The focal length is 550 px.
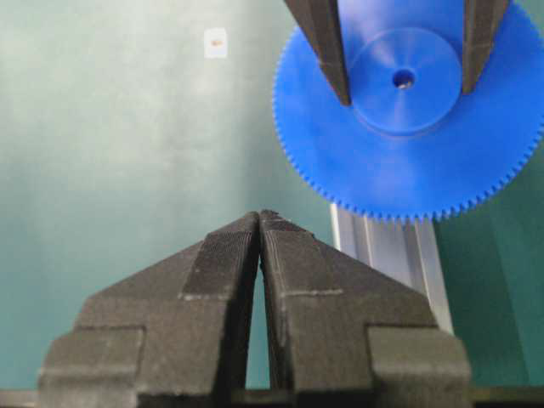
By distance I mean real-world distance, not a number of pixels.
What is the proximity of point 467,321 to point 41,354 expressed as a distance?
0.250 meters

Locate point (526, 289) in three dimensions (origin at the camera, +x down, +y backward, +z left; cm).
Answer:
(4.6, -32.7, -15.3)

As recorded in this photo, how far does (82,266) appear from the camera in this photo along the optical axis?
0.348 meters

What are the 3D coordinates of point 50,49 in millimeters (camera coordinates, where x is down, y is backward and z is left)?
(-128, -435, 172)

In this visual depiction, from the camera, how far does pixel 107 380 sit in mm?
68

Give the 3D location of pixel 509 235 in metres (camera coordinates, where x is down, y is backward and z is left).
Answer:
(0.015, -0.343, -0.150)

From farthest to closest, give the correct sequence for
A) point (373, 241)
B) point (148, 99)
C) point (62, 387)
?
point (148, 99) > point (373, 241) > point (62, 387)

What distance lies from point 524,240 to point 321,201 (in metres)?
0.127

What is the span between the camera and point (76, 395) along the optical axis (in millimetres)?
68

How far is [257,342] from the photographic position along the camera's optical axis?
320 mm

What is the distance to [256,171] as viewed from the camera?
0.372m

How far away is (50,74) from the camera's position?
1.389 feet

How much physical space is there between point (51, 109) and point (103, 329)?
1.216 ft

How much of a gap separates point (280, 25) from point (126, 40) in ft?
0.400

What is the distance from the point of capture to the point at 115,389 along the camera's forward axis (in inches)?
2.67

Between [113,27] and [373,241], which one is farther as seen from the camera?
[113,27]

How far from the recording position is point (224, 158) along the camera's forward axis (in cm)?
37.9

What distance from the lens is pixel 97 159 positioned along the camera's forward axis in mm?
385

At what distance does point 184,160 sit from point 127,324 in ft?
1.015

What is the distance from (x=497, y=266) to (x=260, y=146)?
0.171 m

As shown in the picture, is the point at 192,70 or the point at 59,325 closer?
the point at 59,325

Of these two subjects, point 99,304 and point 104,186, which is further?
point 104,186

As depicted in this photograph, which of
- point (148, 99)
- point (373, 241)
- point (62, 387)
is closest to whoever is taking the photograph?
point (62, 387)
